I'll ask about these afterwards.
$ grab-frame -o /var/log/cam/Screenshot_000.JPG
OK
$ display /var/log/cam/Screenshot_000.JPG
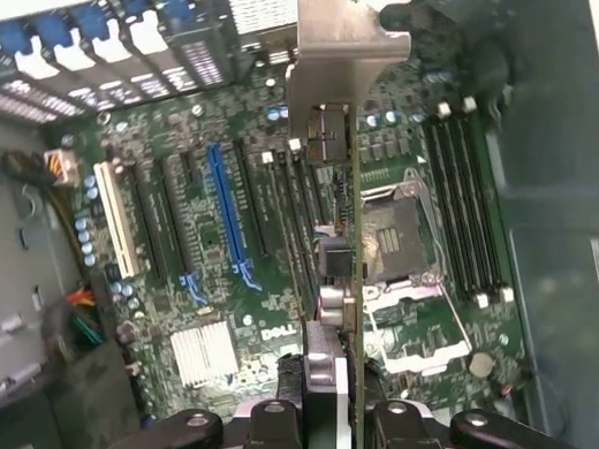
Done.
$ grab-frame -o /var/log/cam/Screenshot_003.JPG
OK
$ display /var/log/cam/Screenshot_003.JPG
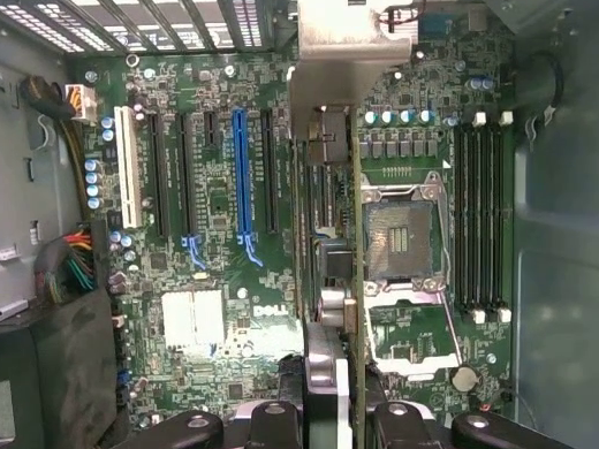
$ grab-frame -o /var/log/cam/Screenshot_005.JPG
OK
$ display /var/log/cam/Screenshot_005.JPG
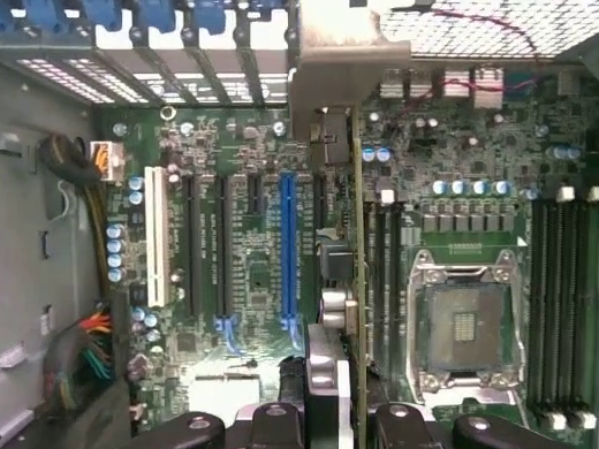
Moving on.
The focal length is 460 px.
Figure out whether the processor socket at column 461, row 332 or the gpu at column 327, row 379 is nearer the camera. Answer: the gpu
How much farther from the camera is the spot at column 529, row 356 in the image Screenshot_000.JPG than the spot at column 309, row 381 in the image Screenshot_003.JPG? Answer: 0.234 m
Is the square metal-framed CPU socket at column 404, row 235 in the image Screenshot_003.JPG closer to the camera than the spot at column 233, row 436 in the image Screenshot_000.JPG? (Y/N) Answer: N
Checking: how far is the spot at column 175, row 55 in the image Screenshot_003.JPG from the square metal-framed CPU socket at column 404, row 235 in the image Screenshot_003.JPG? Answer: ~0.215 m
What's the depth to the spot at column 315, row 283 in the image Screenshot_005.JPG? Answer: ~0.288 m
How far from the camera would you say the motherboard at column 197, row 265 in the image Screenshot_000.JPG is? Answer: ~0.348 m
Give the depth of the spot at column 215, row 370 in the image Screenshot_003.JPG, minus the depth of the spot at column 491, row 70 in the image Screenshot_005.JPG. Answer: 0.088 m
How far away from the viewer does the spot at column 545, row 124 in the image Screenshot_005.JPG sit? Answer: ~0.293 m
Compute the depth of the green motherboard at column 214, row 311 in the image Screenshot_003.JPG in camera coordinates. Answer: ~0.340 m
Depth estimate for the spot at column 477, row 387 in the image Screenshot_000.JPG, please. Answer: ~0.358 m
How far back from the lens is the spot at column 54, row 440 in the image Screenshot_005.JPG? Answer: ~0.193 m
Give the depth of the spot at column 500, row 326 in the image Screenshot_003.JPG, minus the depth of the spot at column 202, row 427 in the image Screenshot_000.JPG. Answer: 0.259 m
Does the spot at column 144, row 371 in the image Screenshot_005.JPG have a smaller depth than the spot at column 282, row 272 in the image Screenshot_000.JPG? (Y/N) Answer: Y
